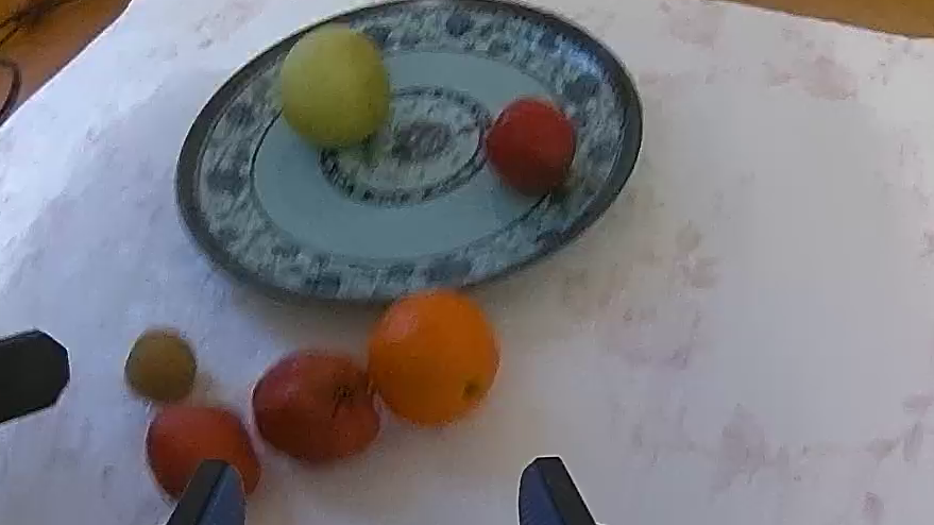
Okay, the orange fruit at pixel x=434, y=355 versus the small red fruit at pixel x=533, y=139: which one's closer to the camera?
the orange fruit
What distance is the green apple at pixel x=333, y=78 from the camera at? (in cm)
22.5 cm
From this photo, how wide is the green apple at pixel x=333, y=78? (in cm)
4.1 cm
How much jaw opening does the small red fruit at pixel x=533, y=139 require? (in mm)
30 mm
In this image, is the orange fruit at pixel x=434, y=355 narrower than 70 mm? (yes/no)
yes
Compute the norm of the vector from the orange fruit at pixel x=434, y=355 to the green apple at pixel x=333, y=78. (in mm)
118 mm
